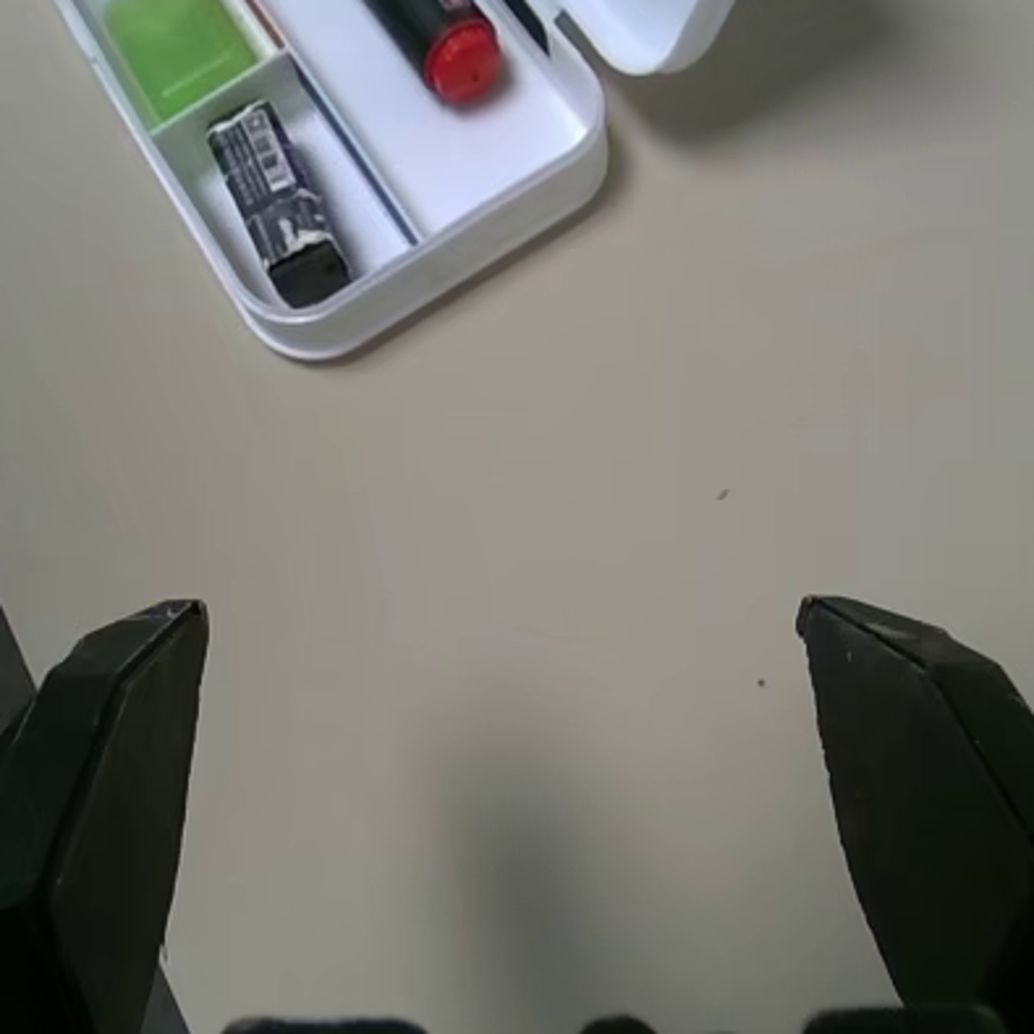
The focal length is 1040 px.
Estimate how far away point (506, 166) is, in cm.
21.8
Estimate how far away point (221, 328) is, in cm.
22.3
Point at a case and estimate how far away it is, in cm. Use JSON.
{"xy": [435, 187], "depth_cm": 21.9}
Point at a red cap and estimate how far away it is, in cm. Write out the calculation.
Position in the image: (467, 61)
Endpoints: (435, 92), (493, 35)
Size in pixels = sqrt((493 - 435)^2 + (92 - 35)^2) = 81 px
Physical size: about 1.7 cm
Distance = focal length * physical size / size in pixels = 1040 * 1.7 / 81 = 21.8 cm
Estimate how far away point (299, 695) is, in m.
0.198
